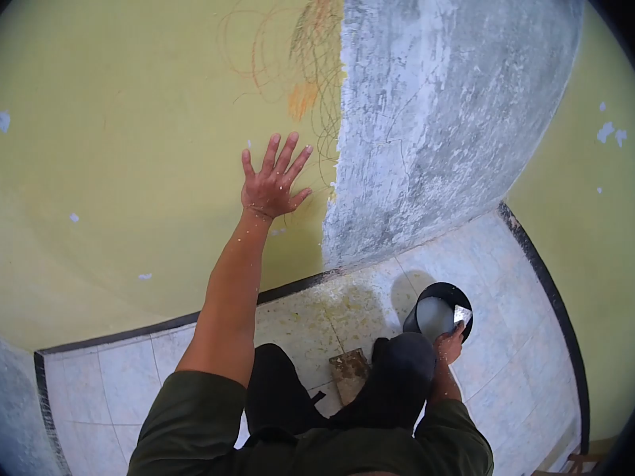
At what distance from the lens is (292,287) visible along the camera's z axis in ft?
3.087

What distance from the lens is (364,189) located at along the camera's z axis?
0.594 metres

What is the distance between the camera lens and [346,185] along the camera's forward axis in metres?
0.552

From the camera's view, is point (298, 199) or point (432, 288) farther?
point (432, 288)

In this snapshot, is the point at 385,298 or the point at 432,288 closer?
the point at 432,288

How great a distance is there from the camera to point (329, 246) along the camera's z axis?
2.530 feet

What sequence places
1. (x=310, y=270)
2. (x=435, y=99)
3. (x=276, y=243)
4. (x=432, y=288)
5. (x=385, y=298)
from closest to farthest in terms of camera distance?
(x=435, y=99) < (x=276, y=243) < (x=432, y=288) < (x=310, y=270) < (x=385, y=298)

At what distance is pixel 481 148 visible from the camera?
630mm

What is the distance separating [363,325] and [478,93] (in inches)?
34.73

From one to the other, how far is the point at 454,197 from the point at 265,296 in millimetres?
854

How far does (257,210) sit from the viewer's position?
17.55 inches

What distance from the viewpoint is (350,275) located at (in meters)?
1.023

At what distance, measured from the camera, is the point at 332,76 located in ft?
1.032

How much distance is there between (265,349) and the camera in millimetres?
649

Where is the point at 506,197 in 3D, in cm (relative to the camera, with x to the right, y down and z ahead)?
(114.8, -24.5, 113.1)

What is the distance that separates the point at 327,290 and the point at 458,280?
62.9cm

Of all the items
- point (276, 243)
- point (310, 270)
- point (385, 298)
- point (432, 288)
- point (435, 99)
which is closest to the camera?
point (435, 99)

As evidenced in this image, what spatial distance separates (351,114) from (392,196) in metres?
0.336

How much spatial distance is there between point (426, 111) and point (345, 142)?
203 millimetres

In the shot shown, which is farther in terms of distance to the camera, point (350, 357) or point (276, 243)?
point (350, 357)

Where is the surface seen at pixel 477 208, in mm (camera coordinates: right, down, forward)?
(861, -155, 1093)

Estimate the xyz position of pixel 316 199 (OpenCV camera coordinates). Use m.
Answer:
(-0.001, -0.088, 0.556)

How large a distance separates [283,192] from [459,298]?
2.358 ft
